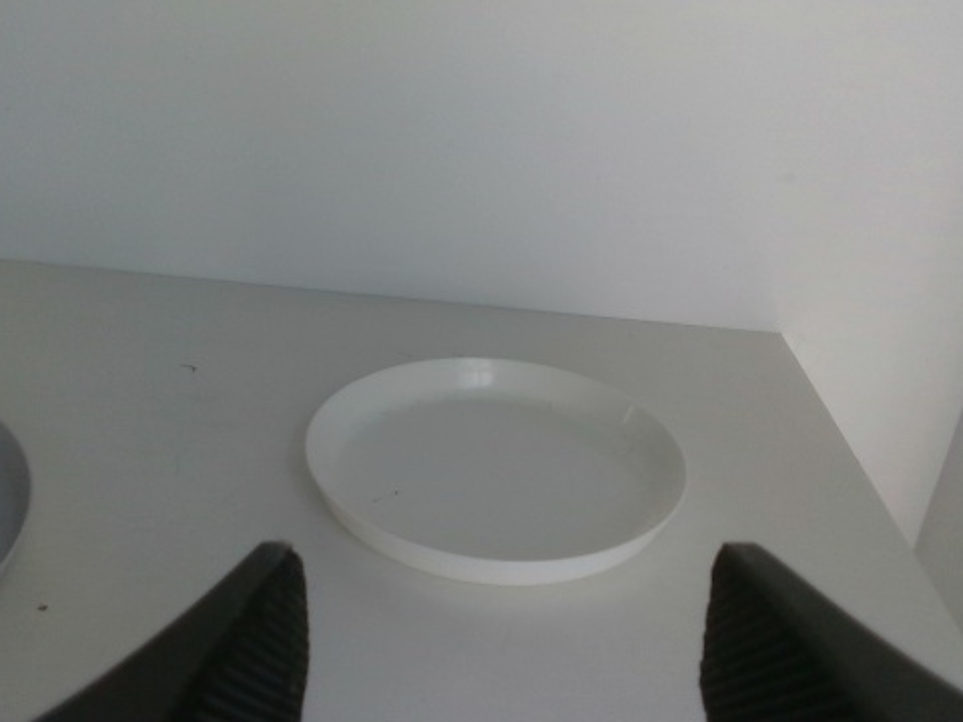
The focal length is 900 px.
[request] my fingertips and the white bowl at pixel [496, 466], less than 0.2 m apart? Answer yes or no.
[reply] no
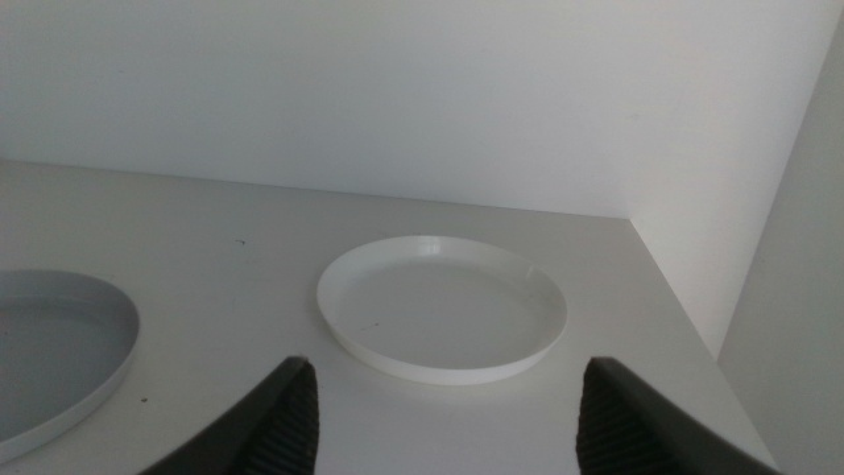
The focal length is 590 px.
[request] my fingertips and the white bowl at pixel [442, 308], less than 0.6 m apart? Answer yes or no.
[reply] yes
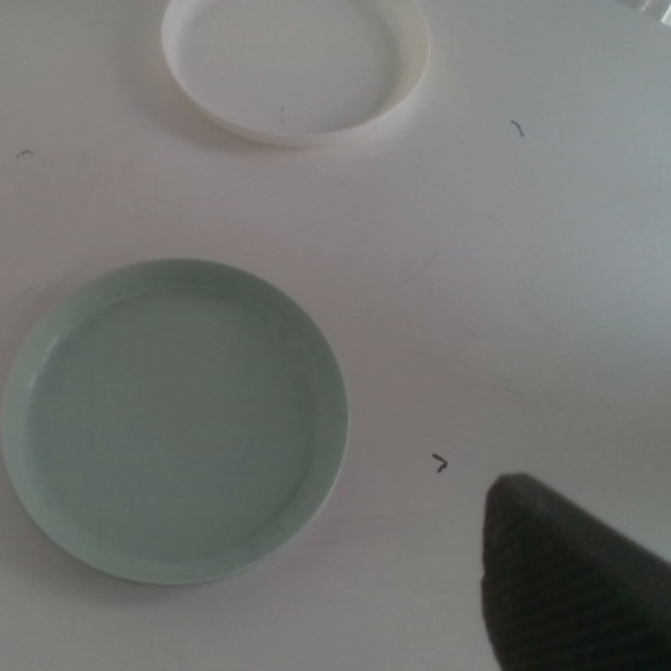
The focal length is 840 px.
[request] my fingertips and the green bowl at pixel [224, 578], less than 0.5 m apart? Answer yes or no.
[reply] yes
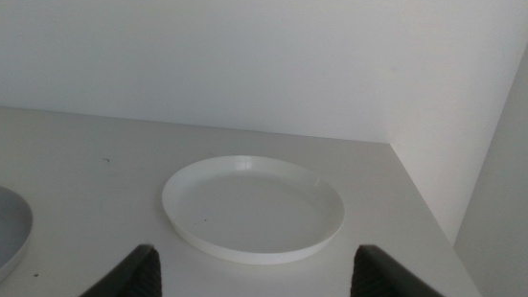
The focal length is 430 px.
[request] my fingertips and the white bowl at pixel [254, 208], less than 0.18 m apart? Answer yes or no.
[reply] no
